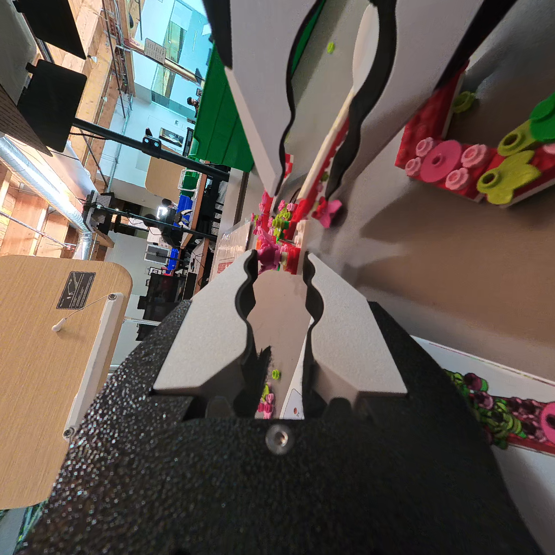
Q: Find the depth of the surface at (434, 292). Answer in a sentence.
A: In this image, the depth of the surface at (434, 292) is roughly 9.9 centimeters.
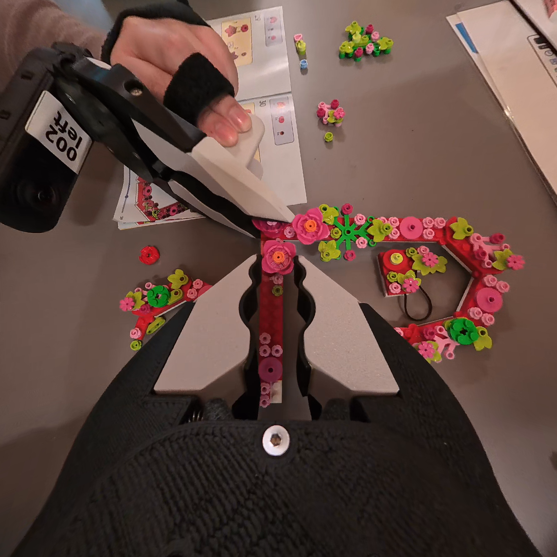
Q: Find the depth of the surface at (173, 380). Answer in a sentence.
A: In this image, the depth of the surface at (173, 380) is roughly 6.7 centimeters.
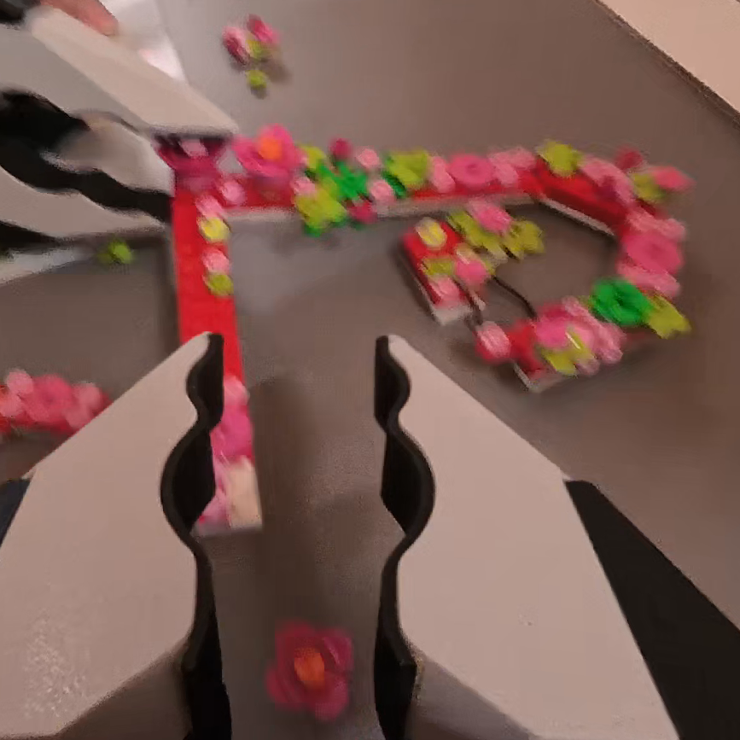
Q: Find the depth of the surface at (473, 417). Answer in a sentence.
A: In this image, the depth of the surface at (473, 417) is roughly 11.0 centimeters.
